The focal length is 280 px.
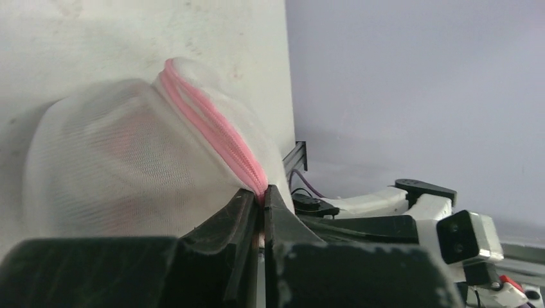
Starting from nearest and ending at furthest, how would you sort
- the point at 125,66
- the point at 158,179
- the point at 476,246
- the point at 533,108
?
the point at 158,179 → the point at 476,246 → the point at 125,66 → the point at 533,108

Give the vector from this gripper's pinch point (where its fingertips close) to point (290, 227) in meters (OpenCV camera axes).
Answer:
(0.011, 0.005, -0.063)

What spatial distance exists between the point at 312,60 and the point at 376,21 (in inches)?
6.54

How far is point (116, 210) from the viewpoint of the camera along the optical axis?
0.180 m

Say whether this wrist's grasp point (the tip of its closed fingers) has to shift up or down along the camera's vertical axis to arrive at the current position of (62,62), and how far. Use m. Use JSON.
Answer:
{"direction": "up", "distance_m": 0.093}

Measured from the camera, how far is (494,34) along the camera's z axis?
0.544 meters

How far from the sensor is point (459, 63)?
584 mm

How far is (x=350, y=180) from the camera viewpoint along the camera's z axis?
79.1 centimetres

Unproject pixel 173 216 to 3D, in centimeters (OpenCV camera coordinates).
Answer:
(-6.2, 3.8, 17.7)

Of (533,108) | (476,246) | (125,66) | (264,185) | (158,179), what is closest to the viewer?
(264,185)

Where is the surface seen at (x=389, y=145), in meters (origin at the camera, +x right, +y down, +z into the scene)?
(0.304, -0.029, 0.709)

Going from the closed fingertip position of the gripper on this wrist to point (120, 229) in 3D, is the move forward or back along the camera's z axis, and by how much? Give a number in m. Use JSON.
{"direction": "forward", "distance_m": 0.033}

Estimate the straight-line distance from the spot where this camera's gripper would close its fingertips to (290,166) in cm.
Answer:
56.5

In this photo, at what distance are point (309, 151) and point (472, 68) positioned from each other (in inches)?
16.56

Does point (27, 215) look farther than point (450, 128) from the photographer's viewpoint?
No

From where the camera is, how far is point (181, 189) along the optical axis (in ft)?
0.574

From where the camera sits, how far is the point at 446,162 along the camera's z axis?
0.674m

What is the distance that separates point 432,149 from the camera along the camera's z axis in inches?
26.53

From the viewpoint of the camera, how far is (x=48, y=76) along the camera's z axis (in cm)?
21.3

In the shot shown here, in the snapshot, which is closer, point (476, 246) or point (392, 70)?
point (476, 246)

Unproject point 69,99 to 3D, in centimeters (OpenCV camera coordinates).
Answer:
(-16.5, -4.7, 22.6)

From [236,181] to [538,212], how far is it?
2.715ft

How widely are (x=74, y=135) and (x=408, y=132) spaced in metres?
0.680

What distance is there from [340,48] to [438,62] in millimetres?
215

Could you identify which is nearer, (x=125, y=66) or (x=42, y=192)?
(x=42, y=192)

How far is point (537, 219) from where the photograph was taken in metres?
0.653

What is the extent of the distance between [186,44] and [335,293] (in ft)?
1.224
